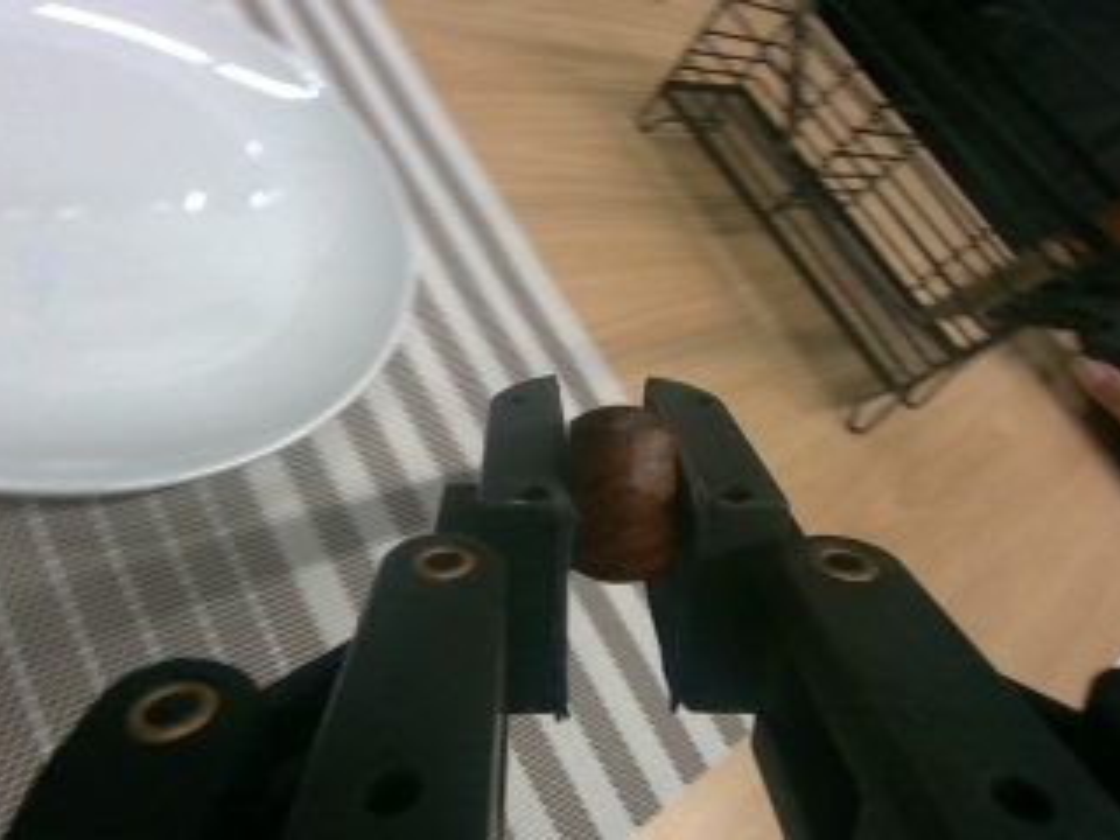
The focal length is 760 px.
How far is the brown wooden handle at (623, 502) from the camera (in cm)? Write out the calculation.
Actual size ≈ 2.0 cm
Edges: (623, 407), (623, 582)
Size in pixels = 582 - 407 = 175 px
Depth = focal length · actual size / size in pixels = 760 · 2.0 / 175 = 8.7 cm
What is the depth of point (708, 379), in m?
0.336
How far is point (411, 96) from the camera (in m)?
0.337
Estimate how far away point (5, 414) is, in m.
0.181
